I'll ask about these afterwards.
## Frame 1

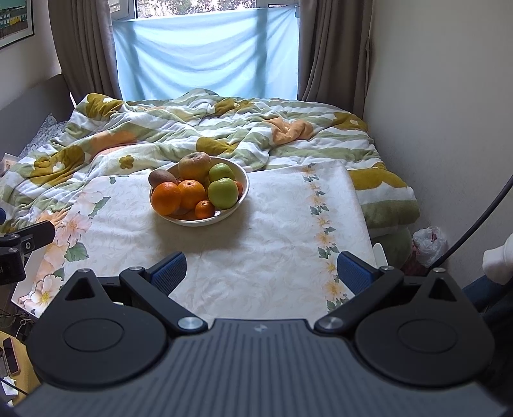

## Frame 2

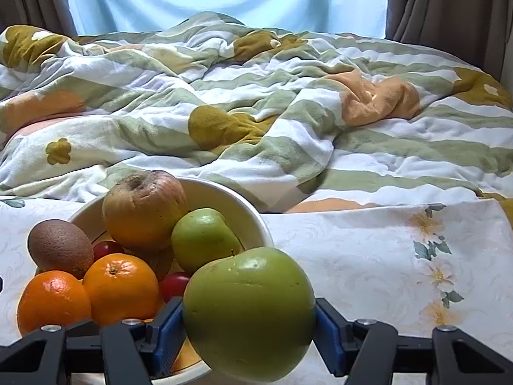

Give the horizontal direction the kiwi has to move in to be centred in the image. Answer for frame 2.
right
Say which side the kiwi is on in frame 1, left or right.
left
